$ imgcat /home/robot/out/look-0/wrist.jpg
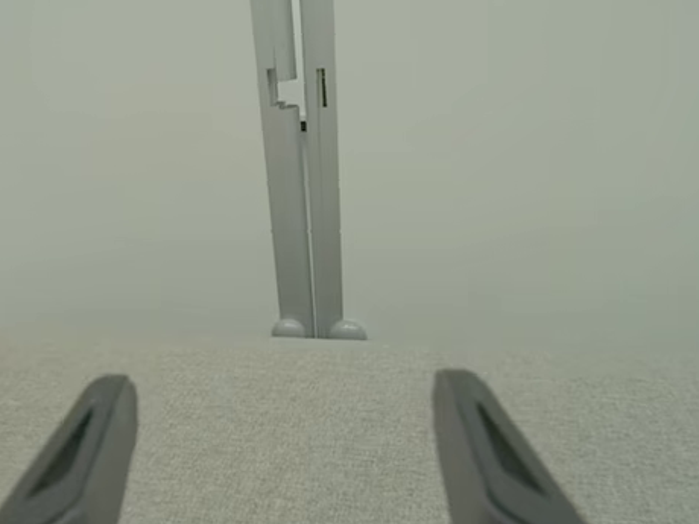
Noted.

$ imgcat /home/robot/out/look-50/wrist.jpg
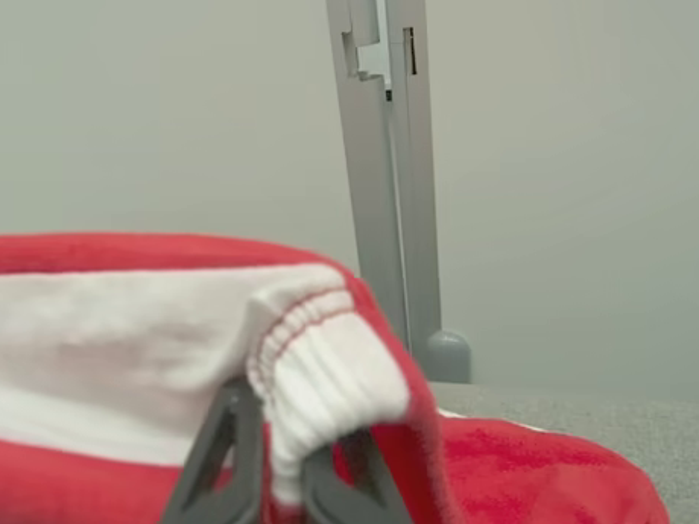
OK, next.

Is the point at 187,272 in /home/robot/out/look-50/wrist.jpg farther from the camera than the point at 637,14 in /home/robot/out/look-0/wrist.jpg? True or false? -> false
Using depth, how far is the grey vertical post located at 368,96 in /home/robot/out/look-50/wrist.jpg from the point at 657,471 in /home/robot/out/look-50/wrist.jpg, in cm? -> about 41.2 cm
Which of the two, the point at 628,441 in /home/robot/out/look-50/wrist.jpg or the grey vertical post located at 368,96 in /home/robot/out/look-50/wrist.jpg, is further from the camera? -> the grey vertical post located at 368,96 in /home/robot/out/look-50/wrist.jpg
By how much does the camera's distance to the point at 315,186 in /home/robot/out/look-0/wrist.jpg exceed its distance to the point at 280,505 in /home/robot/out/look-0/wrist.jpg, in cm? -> about 45.4 cm
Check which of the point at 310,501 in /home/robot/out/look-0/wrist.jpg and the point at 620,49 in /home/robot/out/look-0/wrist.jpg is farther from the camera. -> the point at 620,49 in /home/robot/out/look-0/wrist.jpg
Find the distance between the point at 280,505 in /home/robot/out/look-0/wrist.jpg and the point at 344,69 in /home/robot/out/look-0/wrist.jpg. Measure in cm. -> about 49.9 cm
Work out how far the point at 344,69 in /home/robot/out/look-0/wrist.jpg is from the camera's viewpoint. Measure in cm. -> about 73.0 cm
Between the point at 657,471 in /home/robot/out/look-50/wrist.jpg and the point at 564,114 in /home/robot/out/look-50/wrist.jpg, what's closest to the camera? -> the point at 657,471 in /home/robot/out/look-50/wrist.jpg
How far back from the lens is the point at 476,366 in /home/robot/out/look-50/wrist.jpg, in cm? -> about 70.1 cm
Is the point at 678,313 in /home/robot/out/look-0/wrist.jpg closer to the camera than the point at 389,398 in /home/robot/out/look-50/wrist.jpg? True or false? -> false
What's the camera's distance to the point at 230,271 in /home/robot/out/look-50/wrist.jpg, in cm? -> about 10.0 cm
